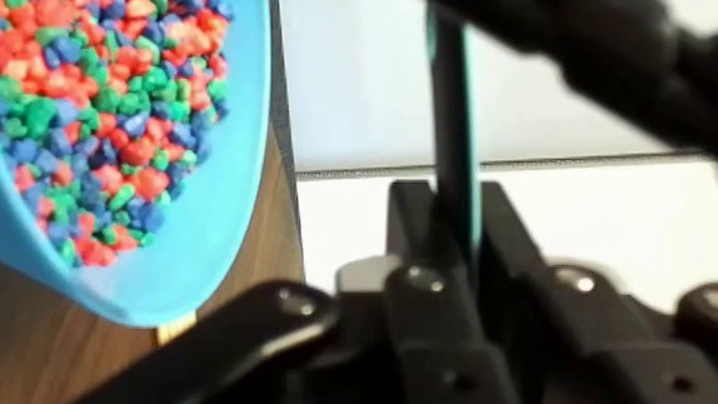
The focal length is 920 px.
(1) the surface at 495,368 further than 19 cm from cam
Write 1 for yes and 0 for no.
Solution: 0
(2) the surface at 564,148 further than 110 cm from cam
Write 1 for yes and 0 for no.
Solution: 1
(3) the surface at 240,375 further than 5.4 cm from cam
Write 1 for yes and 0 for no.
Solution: 1
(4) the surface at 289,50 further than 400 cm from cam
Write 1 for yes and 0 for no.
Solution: 0
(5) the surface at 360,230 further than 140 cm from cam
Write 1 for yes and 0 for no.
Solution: 1
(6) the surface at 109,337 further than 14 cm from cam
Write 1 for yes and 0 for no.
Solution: 1
